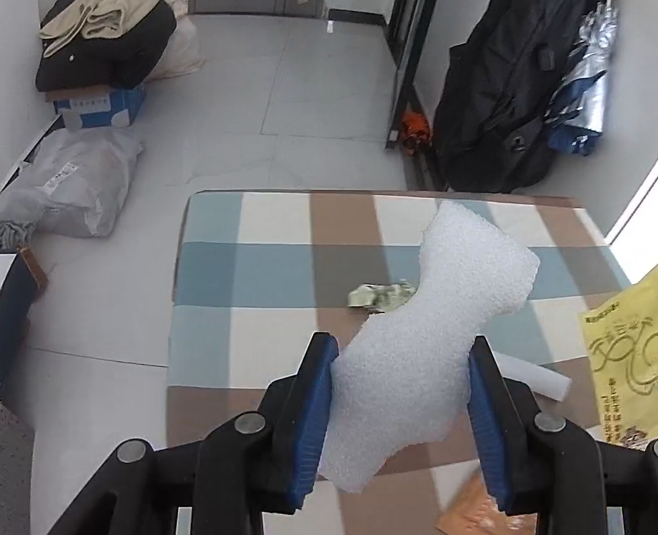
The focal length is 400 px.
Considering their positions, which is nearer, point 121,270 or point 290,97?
point 121,270

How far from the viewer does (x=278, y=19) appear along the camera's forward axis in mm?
2044

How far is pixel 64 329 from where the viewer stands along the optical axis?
705 mm

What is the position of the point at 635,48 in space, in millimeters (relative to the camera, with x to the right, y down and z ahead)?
(393, -292, 359)

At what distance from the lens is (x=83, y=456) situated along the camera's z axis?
559 millimetres

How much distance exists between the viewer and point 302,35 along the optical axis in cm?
188.2

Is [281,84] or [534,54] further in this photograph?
[281,84]

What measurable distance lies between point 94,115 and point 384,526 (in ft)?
4.52

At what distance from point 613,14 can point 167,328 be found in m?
0.93

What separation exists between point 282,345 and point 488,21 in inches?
25.23

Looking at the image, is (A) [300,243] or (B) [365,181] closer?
(A) [300,243]

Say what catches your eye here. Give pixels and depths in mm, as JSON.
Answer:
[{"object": "backpack", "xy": [516, 78], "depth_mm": 471}, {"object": "orange-brown packet", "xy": [486, 520], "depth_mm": 204}, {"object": "umbrella", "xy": [585, 91], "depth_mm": 410}, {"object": "tablecloth", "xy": [280, 261], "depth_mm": 326}]

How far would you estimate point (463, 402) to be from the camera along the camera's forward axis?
0.10 metres

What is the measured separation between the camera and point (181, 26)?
4.165 ft

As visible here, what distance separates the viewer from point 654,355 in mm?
152

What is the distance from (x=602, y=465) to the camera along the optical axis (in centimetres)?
5.7

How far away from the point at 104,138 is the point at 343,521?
1.06 m

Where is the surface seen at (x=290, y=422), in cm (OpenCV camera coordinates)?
(-0.9, 3.2, 8.1)
